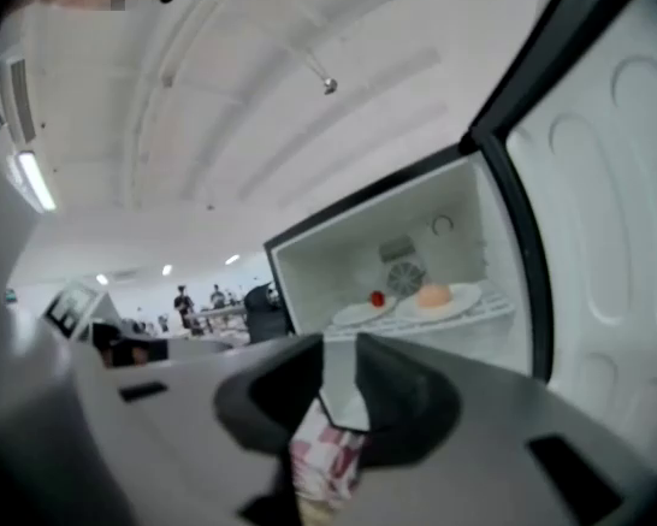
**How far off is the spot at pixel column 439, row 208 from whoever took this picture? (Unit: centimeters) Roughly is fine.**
Around 34 centimeters.

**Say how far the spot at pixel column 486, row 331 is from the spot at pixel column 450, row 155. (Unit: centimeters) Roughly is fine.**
Around 40 centimeters.

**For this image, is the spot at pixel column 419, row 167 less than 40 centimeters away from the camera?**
Yes.

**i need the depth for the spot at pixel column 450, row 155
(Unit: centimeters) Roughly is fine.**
Around 17 centimeters.

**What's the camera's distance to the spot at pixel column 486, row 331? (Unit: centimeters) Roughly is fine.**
Around 33 centimeters.

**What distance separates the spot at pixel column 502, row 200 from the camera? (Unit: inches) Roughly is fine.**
Around 6 inches.

